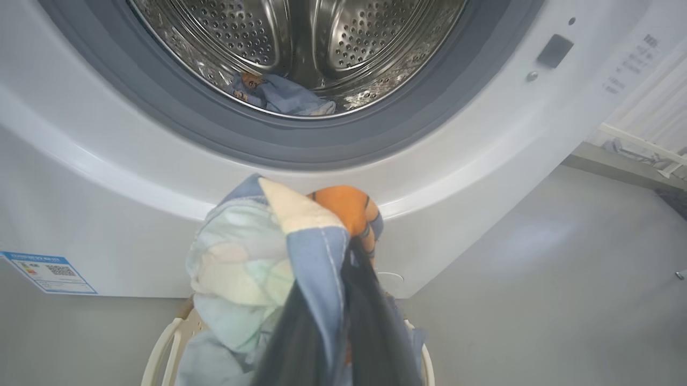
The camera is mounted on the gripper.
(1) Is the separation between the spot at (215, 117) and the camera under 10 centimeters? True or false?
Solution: false
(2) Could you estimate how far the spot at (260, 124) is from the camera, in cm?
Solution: roughly 25.8 centimeters
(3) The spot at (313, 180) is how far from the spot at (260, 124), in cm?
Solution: roughly 7.7 centimeters
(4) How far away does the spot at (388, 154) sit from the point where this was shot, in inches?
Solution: roughly 10.6 inches
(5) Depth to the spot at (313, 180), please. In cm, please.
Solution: roughly 27.9 centimeters
